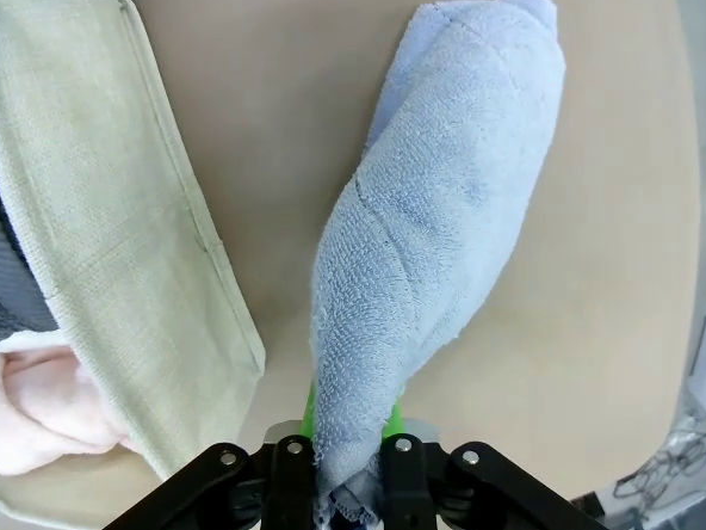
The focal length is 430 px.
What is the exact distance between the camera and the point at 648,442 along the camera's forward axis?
14.51 inches

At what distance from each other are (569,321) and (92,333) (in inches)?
11.97

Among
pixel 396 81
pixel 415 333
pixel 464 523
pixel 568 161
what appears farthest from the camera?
pixel 568 161

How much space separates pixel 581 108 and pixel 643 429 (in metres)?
0.339

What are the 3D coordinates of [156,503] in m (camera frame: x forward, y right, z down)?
(0.078, -0.043, 0.052)

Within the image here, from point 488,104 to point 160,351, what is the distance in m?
0.168

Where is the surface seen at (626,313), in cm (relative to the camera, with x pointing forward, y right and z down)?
(29.7, 21.9, 3.8)

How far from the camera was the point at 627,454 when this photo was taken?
1.220ft

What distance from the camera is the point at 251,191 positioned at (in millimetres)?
250

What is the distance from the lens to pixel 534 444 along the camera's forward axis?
0.350 m

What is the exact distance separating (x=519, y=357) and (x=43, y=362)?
1.089 ft

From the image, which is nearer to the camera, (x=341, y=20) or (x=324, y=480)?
(x=324, y=480)

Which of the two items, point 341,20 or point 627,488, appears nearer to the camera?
point 341,20

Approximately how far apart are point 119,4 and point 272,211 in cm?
15.6

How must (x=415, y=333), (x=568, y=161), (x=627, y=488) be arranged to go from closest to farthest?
(x=415, y=333), (x=568, y=161), (x=627, y=488)

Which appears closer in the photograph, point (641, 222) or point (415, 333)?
point (415, 333)

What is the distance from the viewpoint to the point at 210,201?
0.251 metres

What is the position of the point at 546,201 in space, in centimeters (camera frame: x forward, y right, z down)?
(25.8, 12.5, -4.2)

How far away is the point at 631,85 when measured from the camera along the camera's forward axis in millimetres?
227

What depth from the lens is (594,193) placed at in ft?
0.843

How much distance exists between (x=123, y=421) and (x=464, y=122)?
170 millimetres

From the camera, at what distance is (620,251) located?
0.901 ft

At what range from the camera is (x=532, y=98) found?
0.173 m
